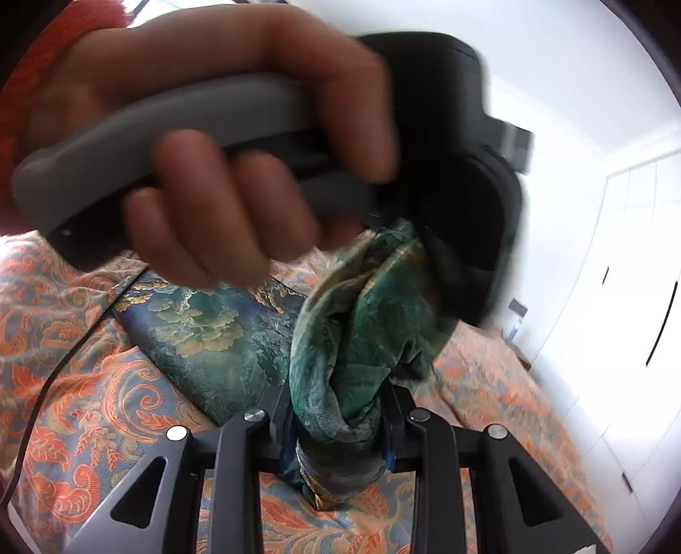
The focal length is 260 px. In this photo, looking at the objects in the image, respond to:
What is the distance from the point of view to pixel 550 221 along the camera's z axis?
1.650 metres

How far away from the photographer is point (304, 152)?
0.066 metres

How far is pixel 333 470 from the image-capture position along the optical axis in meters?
0.092

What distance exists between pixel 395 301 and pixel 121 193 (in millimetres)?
86

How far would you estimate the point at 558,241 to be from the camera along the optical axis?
165.9 centimetres

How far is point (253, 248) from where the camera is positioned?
69 millimetres

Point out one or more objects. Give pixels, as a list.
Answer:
- garment (204,341)
- black cable (64,362)

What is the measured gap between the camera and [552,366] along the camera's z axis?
1.619 metres

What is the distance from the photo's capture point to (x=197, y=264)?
0.218 ft

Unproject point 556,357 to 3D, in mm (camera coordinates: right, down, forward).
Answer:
(1913, 533, 1623)

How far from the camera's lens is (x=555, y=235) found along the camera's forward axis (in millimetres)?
1659

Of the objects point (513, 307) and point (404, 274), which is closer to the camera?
point (404, 274)

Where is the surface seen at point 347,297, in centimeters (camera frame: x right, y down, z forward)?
(0.5, 0.1, 9.2)

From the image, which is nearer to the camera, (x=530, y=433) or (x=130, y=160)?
(x=130, y=160)

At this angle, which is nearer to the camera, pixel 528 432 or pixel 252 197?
pixel 252 197

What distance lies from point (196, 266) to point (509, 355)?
1136 millimetres

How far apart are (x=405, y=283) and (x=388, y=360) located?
0.089 ft
